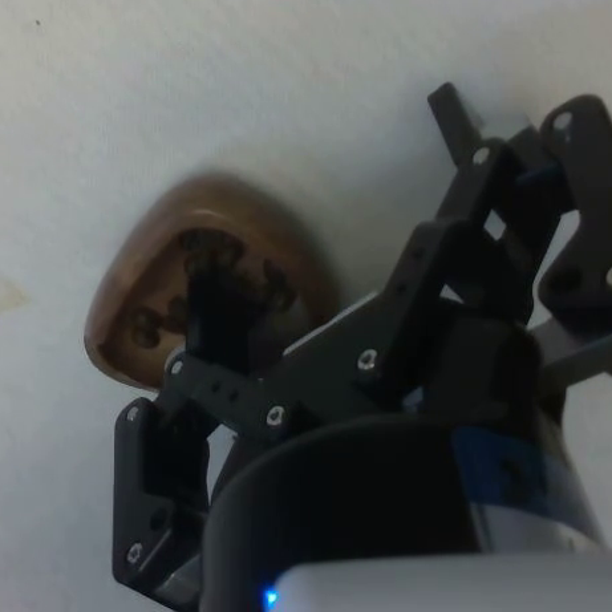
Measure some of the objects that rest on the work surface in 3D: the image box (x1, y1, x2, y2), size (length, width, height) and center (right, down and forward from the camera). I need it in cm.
- brown bowl: [84, 174, 339, 389], [9.0, 6.6, 2.7], [-4.1, -0.7, 27.1] cm

